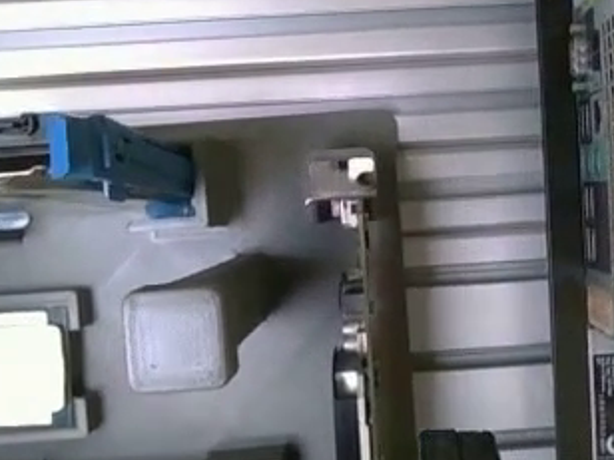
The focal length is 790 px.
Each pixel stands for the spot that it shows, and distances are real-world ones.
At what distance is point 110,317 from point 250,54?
0.440 feet

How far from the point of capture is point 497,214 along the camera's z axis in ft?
1.167

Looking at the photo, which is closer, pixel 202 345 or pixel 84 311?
pixel 202 345

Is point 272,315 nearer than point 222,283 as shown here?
No

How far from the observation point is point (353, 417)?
0.285 metres

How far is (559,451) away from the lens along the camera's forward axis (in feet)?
1.121

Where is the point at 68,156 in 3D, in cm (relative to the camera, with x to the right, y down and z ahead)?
(-5.8, -1.8, 20.2)

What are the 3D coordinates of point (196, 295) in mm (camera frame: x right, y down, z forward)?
(-30, 18, 223)

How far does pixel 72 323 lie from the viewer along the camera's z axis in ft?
1.165

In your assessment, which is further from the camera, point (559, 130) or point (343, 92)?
point (343, 92)

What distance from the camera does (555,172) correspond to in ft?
1.092

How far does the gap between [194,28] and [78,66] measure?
0.055 metres

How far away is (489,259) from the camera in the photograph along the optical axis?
1.171ft

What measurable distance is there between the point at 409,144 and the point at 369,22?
2.30 inches

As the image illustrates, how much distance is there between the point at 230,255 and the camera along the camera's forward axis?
0.361m

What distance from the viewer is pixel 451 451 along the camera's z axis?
147 mm

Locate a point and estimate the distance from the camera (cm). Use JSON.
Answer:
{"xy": [461, 451], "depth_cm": 14.7}

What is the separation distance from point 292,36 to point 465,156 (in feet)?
0.316
